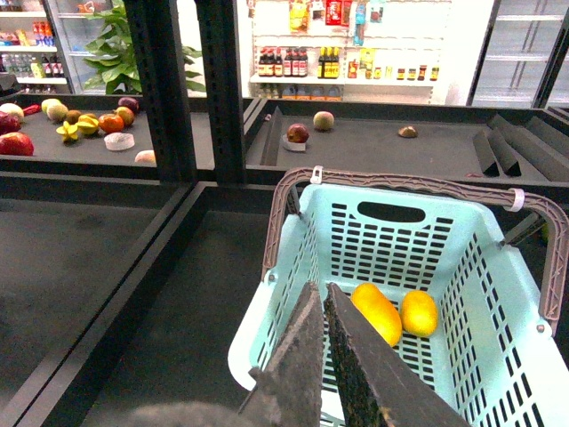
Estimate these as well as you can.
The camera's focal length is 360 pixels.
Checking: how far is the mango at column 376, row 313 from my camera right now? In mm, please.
531 mm.
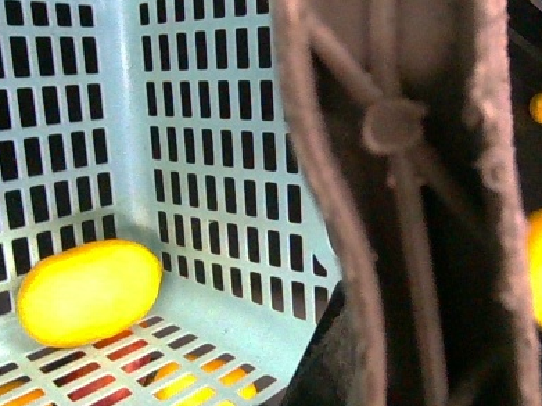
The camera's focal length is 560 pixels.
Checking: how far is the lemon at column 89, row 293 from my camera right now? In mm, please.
308 mm.
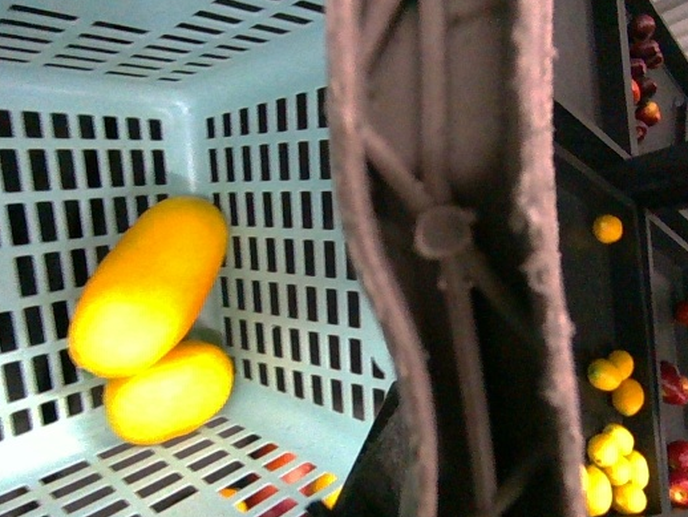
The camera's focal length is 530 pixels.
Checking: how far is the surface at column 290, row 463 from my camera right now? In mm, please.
282 mm.
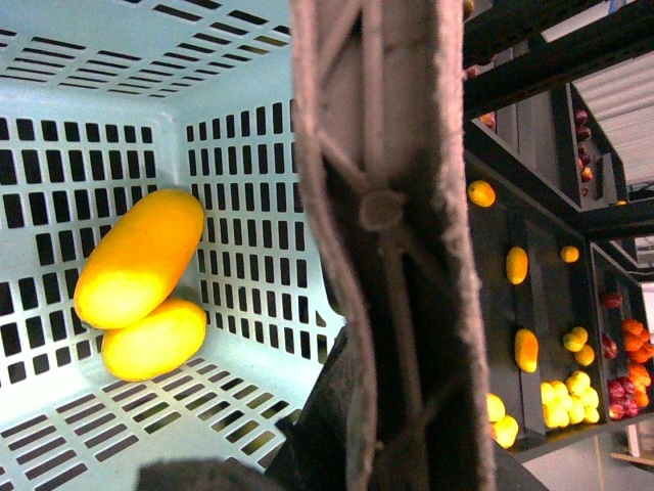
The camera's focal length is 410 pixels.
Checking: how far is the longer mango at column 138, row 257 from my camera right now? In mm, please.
266 mm.
